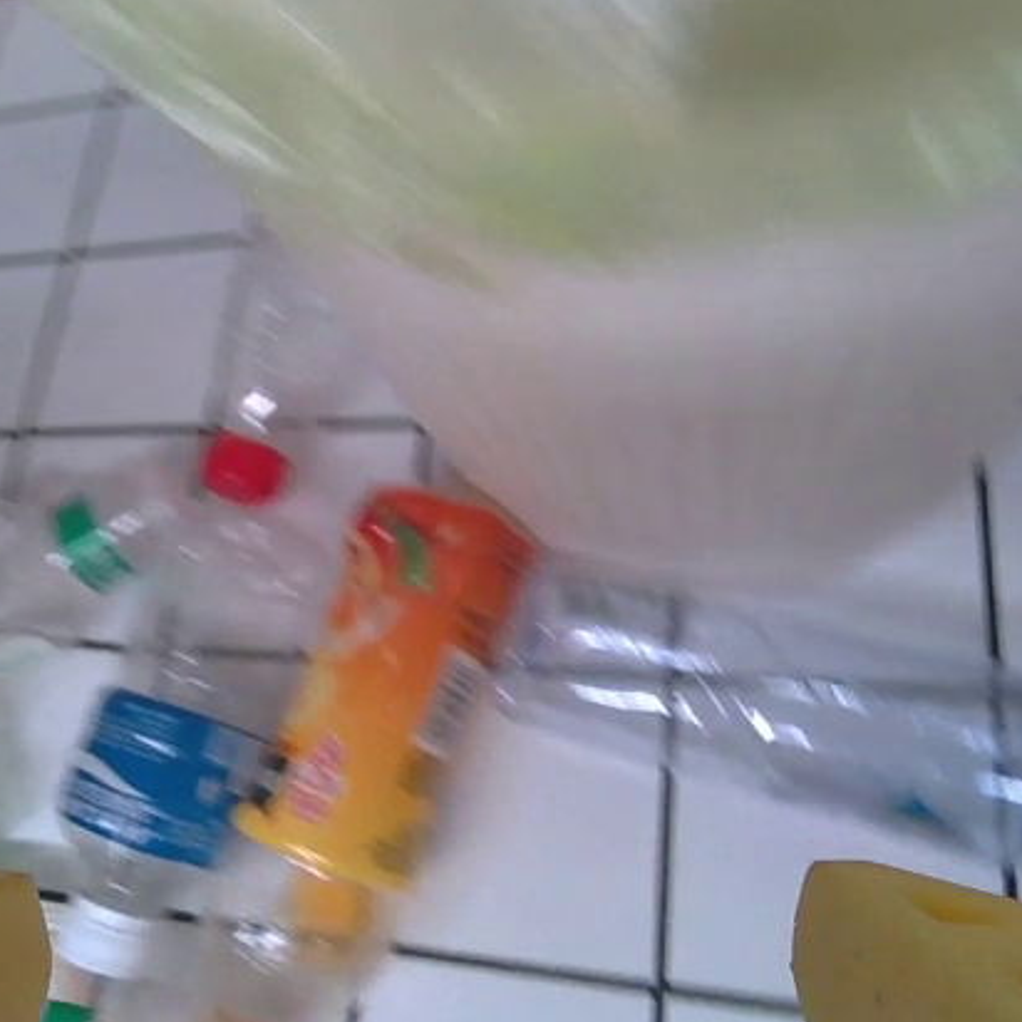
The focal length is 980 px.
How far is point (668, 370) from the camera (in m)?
0.182
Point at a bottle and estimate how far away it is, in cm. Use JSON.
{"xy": [988, 770], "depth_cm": 29.9}
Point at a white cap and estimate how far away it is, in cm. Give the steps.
Location: (102, 941)
Edges: (62, 927), (140, 953)
Size in the image = √((140 - 62)² + (953 - 927)²) = 82 px
Actual size ≈ 2.7 cm
Depth = focal length × actual size / size in the image = 980 × 2.7 / 82 = 32.3 cm
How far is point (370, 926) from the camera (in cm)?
33.0
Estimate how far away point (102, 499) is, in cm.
37.7
